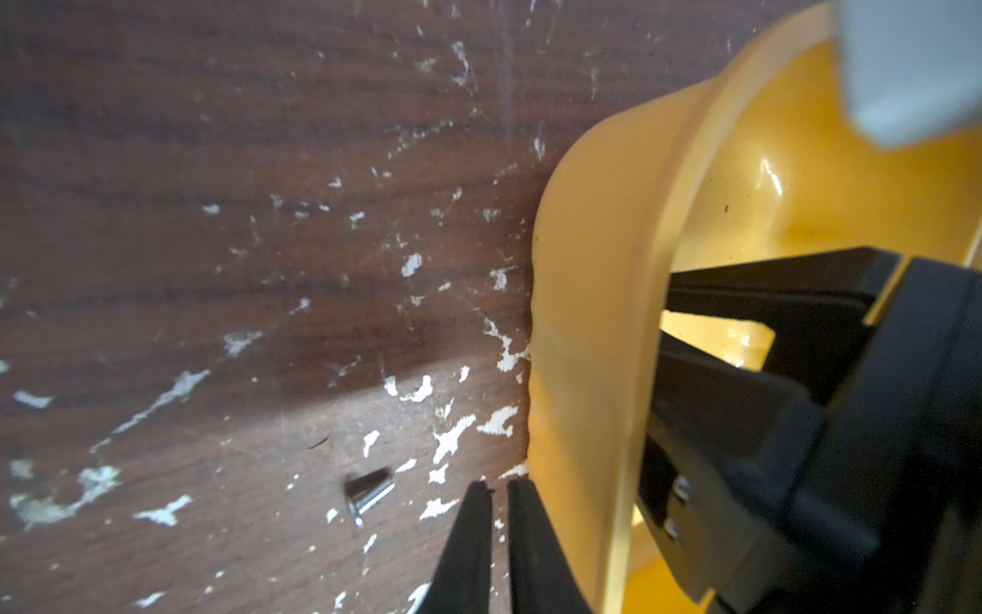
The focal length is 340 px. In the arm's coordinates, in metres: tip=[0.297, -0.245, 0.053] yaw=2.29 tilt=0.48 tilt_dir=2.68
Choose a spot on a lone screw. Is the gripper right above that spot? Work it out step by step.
Lone screw: pixel (372, 497)
Where the gripper would land: (448, 417)
Gap right in the image ≈ -0.030 m
Gap up in the image ≈ -0.020 m
Image right, in the arm's axes = (cos(yaw), sin(yaw)) = (cos(2.29), sin(2.29)) = (-0.659, 0.752)
Image up, in the arm's axes = (-sin(yaw), cos(yaw)) = (-0.752, -0.659)
Move = gap right × image right + gap up × image up = -0.030 × (-0.659, 0.752) + (-0.020) × (-0.752, -0.659) = (0.035, -0.009) m
Target = tip + move = (0.297, -0.245) + (0.035, -0.009) = (0.332, -0.254) m
Length of the move = √(0.035² + (-0.009)²) = 0.036 m
Lined up (within 0.02 m)? 0.036 ≥ 0.02, so no
